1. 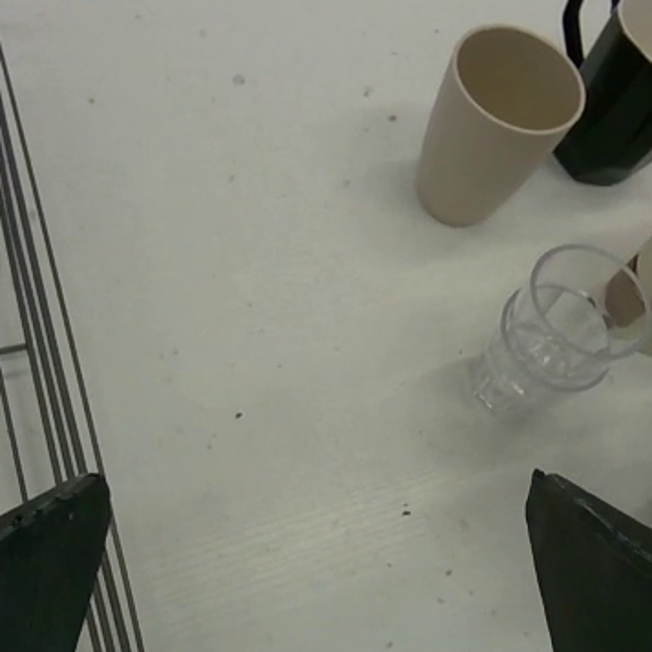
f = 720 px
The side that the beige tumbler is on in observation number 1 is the right.
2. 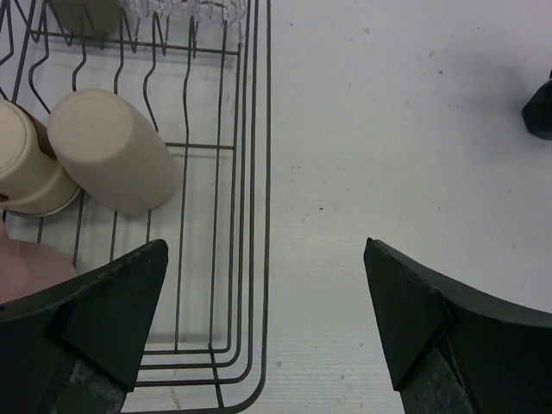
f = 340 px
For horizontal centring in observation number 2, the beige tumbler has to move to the right.
